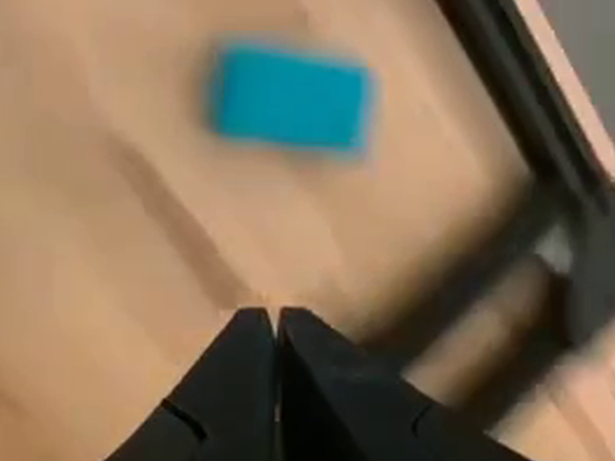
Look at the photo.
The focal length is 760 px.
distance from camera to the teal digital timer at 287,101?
About 0.299 m.

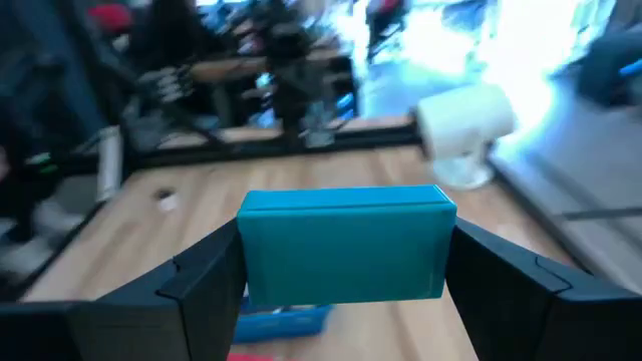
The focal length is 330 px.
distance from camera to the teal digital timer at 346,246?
About 0.097 m.

